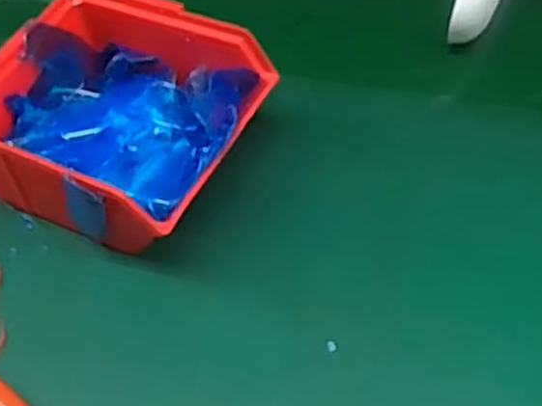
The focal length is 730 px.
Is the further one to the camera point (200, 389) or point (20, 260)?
point (20, 260)

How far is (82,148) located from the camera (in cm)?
39.2

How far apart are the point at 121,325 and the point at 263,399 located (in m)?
0.080

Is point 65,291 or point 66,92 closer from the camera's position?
point 65,291

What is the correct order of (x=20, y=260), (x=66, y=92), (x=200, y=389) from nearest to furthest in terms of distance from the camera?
(x=200, y=389) < (x=20, y=260) < (x=66, y=92)

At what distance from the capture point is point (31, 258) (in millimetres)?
378

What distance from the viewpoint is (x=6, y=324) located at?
0.351m

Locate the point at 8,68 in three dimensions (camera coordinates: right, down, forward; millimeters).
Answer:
(-142, -72, 387)

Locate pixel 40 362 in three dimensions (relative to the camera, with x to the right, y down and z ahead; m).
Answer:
(-0.111, 0.076, 0.337)

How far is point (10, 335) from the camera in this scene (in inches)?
13.68

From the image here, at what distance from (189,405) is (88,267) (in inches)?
3.70

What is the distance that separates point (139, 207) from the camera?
33.0 cm

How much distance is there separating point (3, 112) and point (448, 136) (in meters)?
0.248

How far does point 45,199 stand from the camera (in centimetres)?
37.5

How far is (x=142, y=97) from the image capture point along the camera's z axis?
1.321 ft

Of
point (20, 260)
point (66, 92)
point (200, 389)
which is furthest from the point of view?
point (66, 92)

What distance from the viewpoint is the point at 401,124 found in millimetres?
420

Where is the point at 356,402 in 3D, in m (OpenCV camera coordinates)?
(0.039, 0.092, 0.333)

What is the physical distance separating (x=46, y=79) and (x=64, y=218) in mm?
89

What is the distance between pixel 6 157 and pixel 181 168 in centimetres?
9.0

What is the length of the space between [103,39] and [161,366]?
0.201 metres

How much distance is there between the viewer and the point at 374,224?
1.256 ft

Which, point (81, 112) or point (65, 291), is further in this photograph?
point (81, 112)
